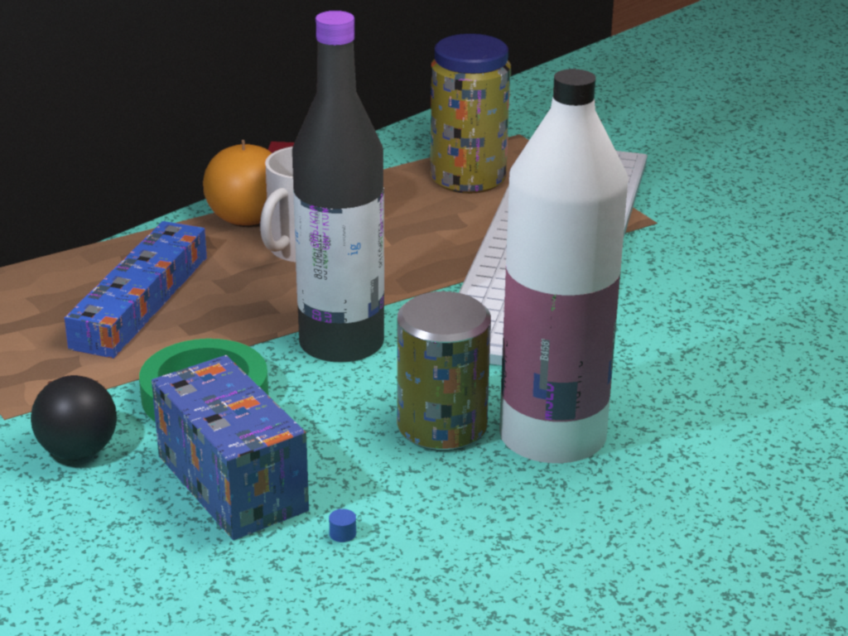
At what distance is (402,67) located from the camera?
7.488 ft

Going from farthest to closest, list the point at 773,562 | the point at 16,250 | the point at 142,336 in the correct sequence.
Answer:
the point at 16,250 > the point at 142,336 > the point at 773,562

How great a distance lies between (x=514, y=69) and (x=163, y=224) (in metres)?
1.042

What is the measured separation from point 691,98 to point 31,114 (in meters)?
0.771

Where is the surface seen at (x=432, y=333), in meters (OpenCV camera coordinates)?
(0.007, 0.012, 1.236)

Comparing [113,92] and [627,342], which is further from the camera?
[113,92]

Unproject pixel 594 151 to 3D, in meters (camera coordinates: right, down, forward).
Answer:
(0.123, -0.120, 1.160)

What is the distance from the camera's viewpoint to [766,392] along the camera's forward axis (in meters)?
1.368

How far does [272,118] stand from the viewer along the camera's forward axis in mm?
2136

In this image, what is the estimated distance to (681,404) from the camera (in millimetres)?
1352

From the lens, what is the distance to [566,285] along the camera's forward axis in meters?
1.194

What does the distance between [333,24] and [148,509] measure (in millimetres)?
403

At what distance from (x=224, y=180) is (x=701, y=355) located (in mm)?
493

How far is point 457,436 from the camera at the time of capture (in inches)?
50.49

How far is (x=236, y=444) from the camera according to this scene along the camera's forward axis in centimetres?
117.0

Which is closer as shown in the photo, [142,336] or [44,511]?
[44,511]

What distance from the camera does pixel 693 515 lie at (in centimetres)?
122.4
